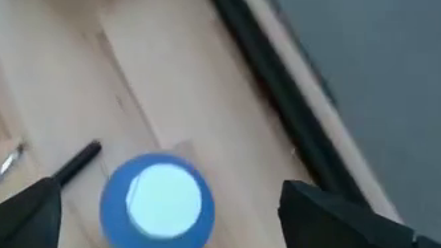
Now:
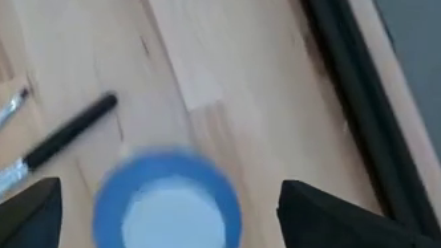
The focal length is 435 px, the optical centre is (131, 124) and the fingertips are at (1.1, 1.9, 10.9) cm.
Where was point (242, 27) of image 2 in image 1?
[198, 80]
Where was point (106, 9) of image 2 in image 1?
[85, 74]
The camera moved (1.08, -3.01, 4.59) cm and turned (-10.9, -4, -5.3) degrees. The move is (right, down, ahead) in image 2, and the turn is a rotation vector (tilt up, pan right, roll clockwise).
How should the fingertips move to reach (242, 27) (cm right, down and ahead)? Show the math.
Same point in image 1: (198, 80)
Lens distortion: small
With the camera's turn undone = (198, 80) rotated by (10.9, 4, 5.3) degrees = (241, 1)
Parallax in y = 1 − 27 = -26 px
Pixels from centre = 1 − 124 = -123 px
Depth = (focal length × move down − pixels from centre × move ahead) ÷ parallax = (435 × (-3.01) − (-123) × 4.59) ÷ (-26) = (-1309.35 − (-564.57)) ÷ (-26) = -744.78 ÷ (-26) = 28.6 cm
Right of the camera = (x − centre x) × depth ÷ focal length = (242 − 131) × 28.6 ÷ 435 = 7.3 cm
Down from the camera = (y − centre y) × depth ÷ focal length = (27 − 124) × 28.6 ÷ 435 = -6.4 cm
From the fingertips = (right, down, depth) − fingertips = (7.3, -6.4, 28.6) − (1.1, 1.9, 10.9) = (6.2, -8.3, 17.7) cm
Would closing now pinch that exact spot? no
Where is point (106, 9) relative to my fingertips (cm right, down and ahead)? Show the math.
Same point in image 1: (85, 74)
Lens distortion: small
With the camera's turn undone = (85, 74) rotated by (10.9, 4, 5.3) degrees = (123, -15)
Parallax in y = -15 − 9 = -24 px
Pixels from centre = -15 − 124 = -139 px
Depth = (focal length × move down − pixels from centre × move ahead) ÷ parallax = (435 × (-3.01) − (-139) × 4.59) ÷ (-24) = (-1309.35 − (-638.01)) ÷ (-24) = -671.34 ÷ (-24) = 28.0 cm
Right of the camera = (x − centre x) × depth ÷ focal length = (106 − 131) × 28.0 ÷ 435 = -1.6 cm
Down from the camera = (y − centre y) × depth ÷ focal length = (9 − 124) × 28.0 ÷ 435 = -7.4 cm
From the fingertips = (right, down, depth) − fingertips = (-1.6, -7.4, 28.0) − (1.1, 1.9, 10.9) = (-2.7, -9.3, 17.1) cm
Would closing now pinch that exact spot? no
